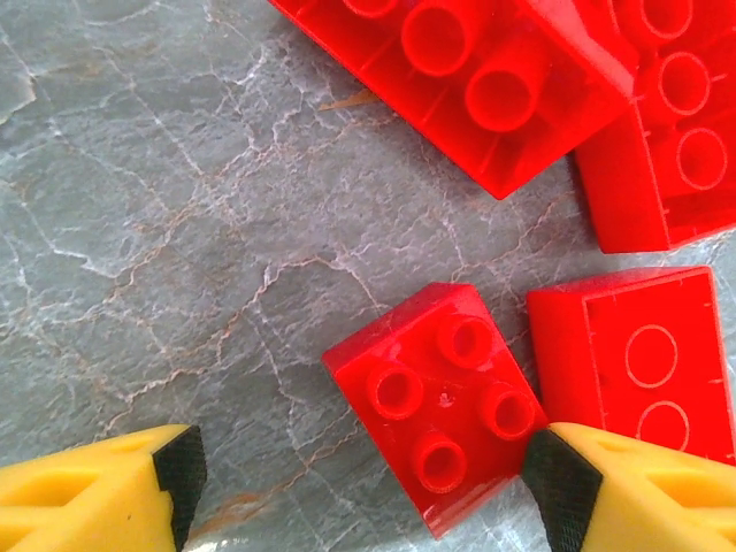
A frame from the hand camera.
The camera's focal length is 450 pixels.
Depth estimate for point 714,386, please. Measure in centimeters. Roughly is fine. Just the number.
10

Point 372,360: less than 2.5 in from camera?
no

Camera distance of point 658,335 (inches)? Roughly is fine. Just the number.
4

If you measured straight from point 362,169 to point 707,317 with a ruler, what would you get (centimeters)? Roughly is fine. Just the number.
8

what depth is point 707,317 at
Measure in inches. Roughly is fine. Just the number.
4

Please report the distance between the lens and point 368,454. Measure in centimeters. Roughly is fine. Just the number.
10

